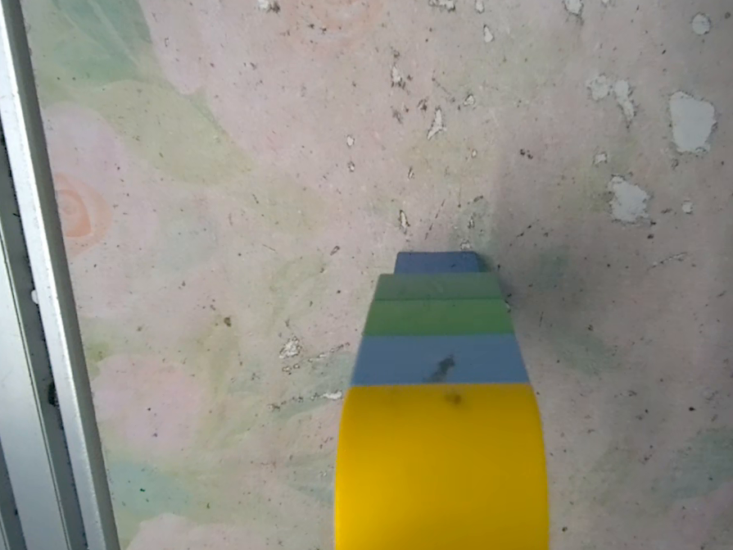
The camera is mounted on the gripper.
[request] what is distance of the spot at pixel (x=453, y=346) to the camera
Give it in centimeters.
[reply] 10.8
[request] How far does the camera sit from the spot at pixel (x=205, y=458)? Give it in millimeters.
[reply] 265
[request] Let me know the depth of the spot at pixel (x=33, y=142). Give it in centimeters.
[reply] 22.8
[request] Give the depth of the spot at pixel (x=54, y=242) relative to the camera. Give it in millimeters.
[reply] 240
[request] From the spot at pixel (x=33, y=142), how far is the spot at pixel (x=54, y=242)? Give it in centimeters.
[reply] 3.7
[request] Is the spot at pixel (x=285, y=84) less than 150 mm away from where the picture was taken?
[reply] no
